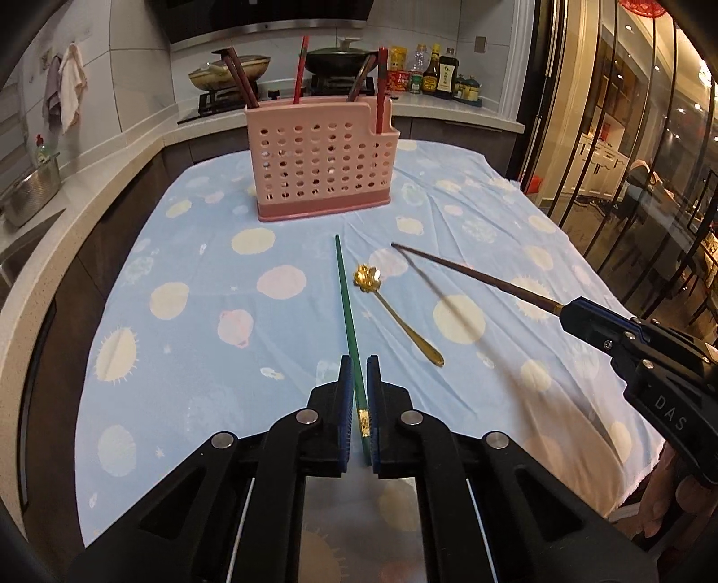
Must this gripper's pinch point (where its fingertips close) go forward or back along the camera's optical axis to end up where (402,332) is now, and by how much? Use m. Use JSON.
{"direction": "forward", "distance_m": 0.100}

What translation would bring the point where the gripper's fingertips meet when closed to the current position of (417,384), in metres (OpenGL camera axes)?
(0.044, -0.036, -0.068)

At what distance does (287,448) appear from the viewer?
62 millimetres

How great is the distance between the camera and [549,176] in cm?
182.1

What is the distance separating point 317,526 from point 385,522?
0.139ft

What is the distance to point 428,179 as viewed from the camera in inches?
17.44

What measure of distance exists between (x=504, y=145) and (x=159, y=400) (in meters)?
1.27

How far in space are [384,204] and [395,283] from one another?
0.15 metres

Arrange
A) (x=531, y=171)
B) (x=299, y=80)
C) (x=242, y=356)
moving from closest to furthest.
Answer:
(x=242, y=356)
(x=299, y=80)
(x=531, y=171)

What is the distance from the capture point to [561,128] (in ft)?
4.71

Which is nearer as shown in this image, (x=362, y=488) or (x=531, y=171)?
(x=362, y=488)

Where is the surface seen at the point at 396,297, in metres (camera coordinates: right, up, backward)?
(0.034, -0.005, -0.257)

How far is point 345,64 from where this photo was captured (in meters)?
0.73

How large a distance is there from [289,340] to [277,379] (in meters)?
0.04

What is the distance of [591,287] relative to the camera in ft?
0.96

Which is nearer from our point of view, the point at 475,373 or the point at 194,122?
the point at 475,373

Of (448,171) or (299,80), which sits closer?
(299,80)

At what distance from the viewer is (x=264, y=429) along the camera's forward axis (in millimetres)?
167

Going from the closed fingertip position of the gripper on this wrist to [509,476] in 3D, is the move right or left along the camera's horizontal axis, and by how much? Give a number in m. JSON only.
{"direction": "right", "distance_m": 0.036}

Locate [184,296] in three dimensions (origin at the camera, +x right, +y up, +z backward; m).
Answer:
(-0.177, -0.005, -0.239)

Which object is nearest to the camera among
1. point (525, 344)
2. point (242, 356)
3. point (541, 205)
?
point (242, 356)

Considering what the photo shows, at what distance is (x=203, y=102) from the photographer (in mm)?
698

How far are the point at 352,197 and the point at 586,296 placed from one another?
0.35m

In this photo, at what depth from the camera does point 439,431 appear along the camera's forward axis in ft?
0.23

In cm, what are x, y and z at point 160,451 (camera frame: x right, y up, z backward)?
(-14.8, -12.0, -13.9)

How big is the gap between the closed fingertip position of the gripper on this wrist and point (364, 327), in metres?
0.10

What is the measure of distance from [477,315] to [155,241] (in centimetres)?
40.4
